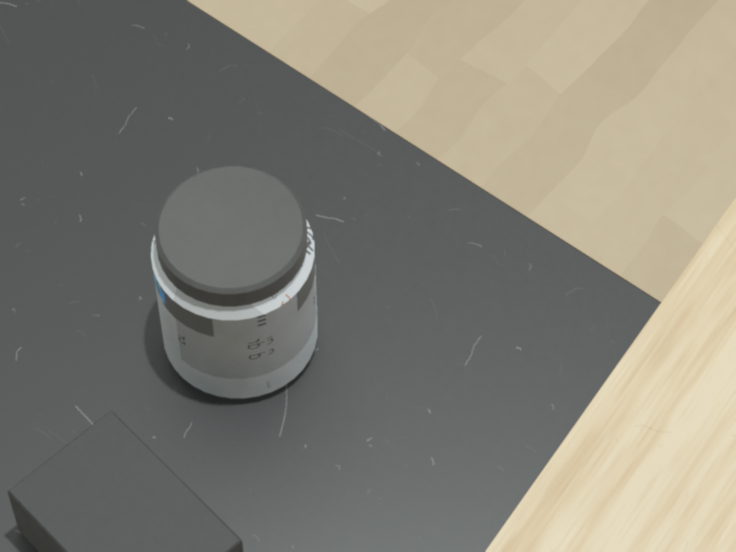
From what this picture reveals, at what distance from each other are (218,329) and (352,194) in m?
0.155

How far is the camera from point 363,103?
218.0cm

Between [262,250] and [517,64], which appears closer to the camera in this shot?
[262,250]

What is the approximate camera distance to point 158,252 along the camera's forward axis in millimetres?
1076

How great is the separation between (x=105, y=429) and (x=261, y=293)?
99mm

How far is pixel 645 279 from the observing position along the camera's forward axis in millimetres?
2077

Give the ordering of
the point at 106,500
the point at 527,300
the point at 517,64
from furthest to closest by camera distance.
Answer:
1. the point at 517,64
2. the point at 527,300
3. the point at 106,500

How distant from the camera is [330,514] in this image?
3.649ft

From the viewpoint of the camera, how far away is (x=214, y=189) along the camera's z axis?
1090mm

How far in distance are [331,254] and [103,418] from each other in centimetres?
16.3

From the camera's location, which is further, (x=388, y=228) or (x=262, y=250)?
(x=388, y=228)

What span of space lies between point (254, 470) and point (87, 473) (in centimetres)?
8.9

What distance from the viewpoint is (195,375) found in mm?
1131

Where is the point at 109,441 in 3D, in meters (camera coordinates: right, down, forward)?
(-0.120, 0.077, 1.085)

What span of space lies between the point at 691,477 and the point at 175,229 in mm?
274

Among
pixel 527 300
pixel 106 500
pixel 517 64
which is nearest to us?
pixel 106 500

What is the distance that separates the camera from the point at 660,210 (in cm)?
211.6

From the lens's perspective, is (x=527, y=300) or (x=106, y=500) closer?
(x=106, y=500)

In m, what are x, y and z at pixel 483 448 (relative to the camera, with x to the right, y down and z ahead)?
(0.056, 0.083, 1.131)

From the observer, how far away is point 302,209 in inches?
42.74

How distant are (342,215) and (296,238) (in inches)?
5.07

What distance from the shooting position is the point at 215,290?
1062 mm

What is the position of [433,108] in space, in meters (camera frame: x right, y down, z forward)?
(0.061, -0.156, 2.177)
